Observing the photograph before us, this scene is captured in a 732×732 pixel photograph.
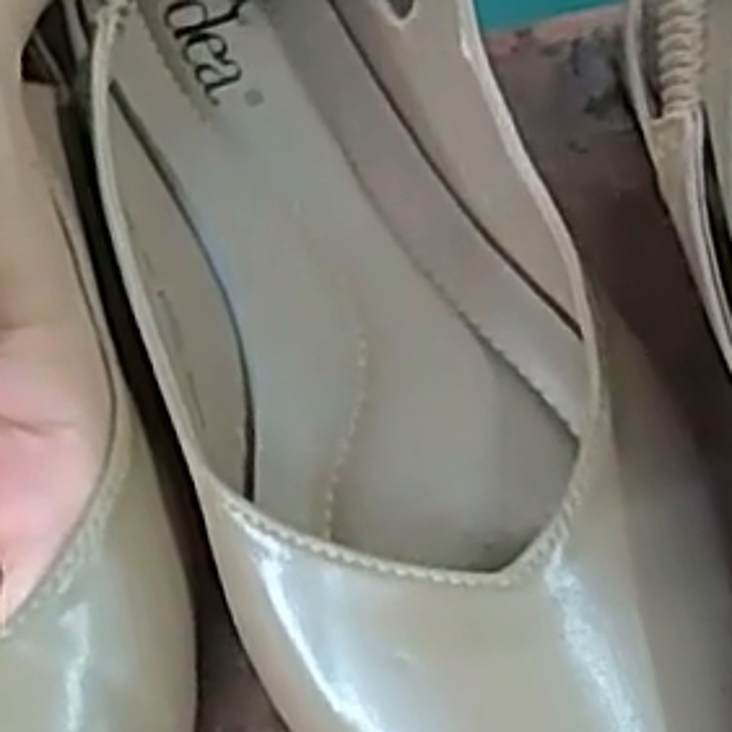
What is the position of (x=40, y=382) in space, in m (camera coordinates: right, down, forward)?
(-0.051, 0.003, 0.227)

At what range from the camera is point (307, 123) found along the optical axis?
0.304 meters

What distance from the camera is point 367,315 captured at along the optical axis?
0.284 metres

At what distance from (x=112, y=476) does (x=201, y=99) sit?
0.331ft

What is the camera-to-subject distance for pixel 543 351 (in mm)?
279

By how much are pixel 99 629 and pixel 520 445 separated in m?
0.084

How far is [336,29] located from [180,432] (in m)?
0.111

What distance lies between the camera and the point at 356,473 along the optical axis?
0.266m

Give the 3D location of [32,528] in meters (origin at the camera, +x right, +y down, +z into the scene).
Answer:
(-0.052, 0.025, 0.229)

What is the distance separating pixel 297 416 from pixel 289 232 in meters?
0.042

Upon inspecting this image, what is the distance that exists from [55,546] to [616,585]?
8.7 centimetres

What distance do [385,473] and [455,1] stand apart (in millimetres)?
90

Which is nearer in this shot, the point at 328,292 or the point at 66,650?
the point at 66,650

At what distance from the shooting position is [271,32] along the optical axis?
0.313m

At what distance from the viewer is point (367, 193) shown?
0.298 meters

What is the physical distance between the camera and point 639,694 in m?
0.220

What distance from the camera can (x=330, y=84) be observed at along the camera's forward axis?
308mm

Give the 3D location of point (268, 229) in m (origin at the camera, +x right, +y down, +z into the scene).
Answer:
(-0.019, -0.027, 0.291)

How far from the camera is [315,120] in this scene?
304 mm
